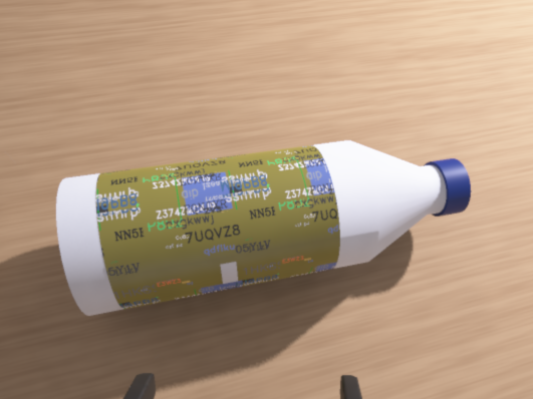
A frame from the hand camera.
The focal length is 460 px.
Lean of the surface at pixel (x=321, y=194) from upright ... 75 degrees
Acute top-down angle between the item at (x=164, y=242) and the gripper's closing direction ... 14 degrees
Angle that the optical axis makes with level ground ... 62 degrees
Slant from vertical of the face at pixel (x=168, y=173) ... 60 degrees
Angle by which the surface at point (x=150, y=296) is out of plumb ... 8 degrees
